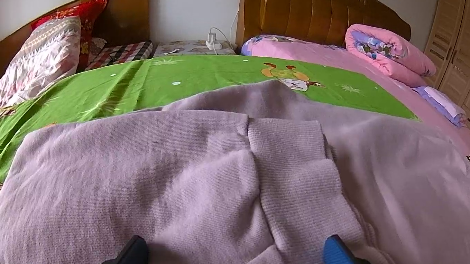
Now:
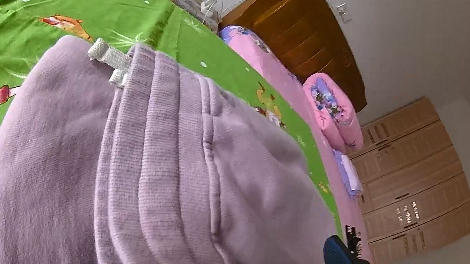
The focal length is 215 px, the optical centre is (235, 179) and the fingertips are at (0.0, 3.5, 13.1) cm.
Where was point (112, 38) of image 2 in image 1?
[78, 117]
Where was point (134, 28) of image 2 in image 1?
[99, 98]
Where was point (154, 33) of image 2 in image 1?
[115, 90]
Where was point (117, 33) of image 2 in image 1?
[83, 111]
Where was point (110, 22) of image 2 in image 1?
[79, 107]
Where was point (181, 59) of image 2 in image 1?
[146, 93]
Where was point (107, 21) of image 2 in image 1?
[76, 108]
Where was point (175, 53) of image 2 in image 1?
[139, 92]
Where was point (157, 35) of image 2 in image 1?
[121, 90]
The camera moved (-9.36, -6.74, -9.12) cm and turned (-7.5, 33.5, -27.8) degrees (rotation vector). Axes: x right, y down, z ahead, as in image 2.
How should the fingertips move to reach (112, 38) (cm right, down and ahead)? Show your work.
In image 1: (78, 117)
Lens distortion: too large to triangulate
Estimated depth ≈ 16.0 cm
Right of the camera ≈ -12.9 cm
Down from the camera ≈ -14.8 cm
Offset = (right, down, depth) − fingertips = (-12.9, -14.8, 16.0) − (0.0, 3.5, 13.1) = (-12.9, -18.3, 2.9) cm
If I closed now, would that point be between the fingertips? no
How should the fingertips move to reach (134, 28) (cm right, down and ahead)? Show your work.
In image 1: (99, 98)
Lens distortion: too large to triangulate
Estimated depth ≈ 19.1 cm
Right of the camera ≈ -12.4 cm
Down from the camera ≈ -18.4 cm
Offset = (right, down, depth) − fingertips = (-12.4, -18.4, 19.1) − (0.0, 3.5, 13.1) = (-12.4, -21.9, 6.0) cm
If I closed now, would that point be between the fingertips? no
